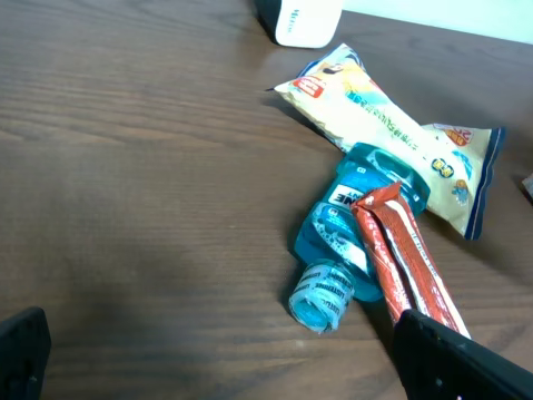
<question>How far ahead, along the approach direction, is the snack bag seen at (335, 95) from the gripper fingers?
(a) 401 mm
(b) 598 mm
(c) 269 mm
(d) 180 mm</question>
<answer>(c) 269 mm</answer>
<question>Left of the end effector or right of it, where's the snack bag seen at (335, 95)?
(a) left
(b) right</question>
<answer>(b) right</answer>
